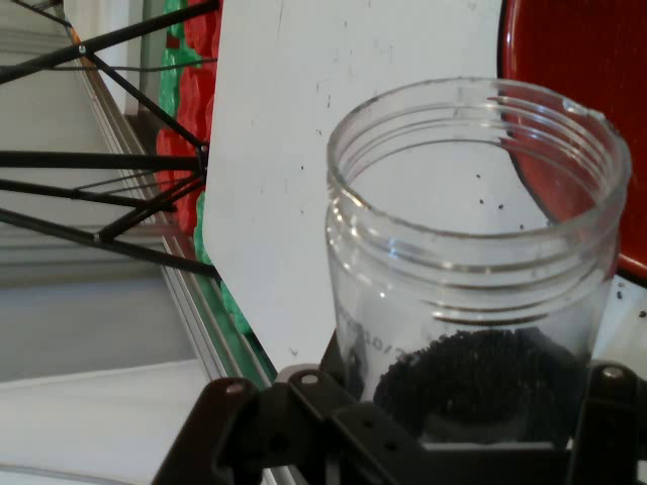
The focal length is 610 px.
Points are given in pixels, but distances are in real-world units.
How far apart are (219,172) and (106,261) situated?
0.44m

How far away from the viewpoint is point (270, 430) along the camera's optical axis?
129mm

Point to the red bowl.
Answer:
(581, 51)

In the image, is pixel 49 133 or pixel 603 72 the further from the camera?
pixel 49 133

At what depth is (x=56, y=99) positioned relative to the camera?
73.59 inches

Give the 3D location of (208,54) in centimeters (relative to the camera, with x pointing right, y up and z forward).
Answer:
(-17.0, 27.8, 90.7)

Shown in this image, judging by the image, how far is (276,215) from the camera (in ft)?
1.80

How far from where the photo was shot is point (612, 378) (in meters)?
0.14

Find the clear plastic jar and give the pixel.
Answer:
[476,253]

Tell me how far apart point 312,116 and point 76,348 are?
1.866ft

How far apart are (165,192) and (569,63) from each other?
671 millimetres

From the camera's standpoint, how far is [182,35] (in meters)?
1.04

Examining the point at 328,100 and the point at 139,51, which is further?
the point at 139,51

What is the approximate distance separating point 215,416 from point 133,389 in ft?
2.43

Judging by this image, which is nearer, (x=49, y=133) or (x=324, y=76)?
(x=324, y=76)

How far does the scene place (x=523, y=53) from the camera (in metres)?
0.21

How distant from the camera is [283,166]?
53.1 centimetres

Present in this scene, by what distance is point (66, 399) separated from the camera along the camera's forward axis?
30.44 inches

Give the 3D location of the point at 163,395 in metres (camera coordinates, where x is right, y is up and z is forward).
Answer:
(-0.212, -0.203, 0.810)
